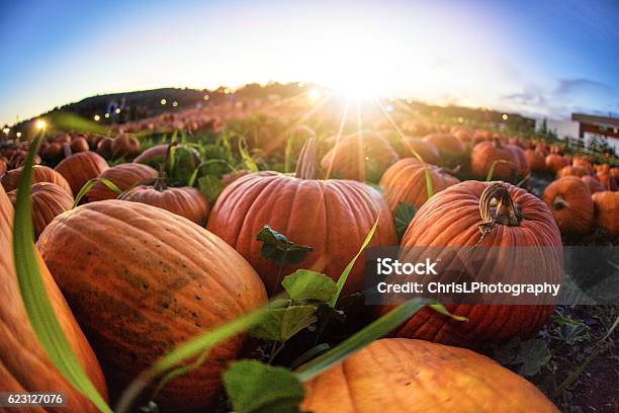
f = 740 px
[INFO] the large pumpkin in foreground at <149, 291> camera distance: 1.091 m
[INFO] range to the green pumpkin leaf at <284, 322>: 1.063 m
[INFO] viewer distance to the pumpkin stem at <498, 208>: 1.313 m
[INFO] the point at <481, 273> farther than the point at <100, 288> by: 0.186 m
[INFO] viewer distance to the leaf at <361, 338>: 0.829 m
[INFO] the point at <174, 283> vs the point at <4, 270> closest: the point at <4, 270>
